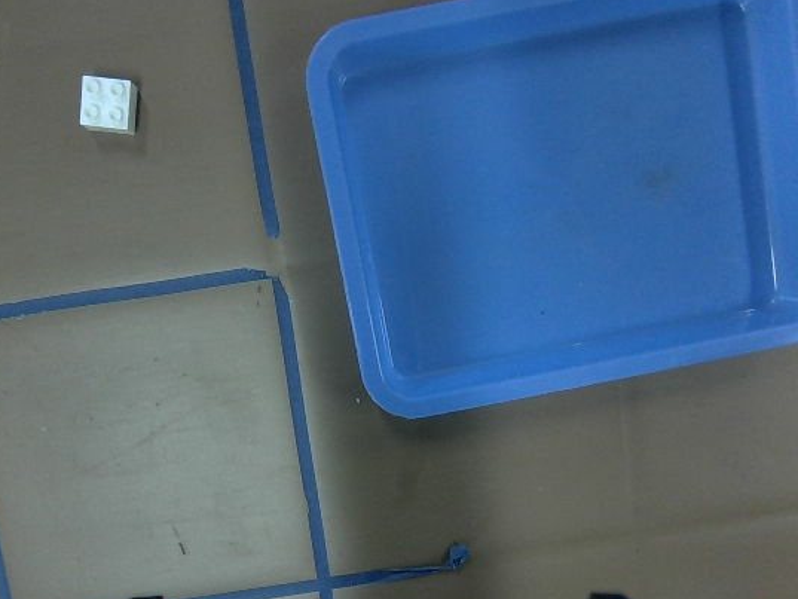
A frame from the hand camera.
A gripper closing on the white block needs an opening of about 4cm.
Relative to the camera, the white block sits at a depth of 46cm.
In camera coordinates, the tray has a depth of 49cm.
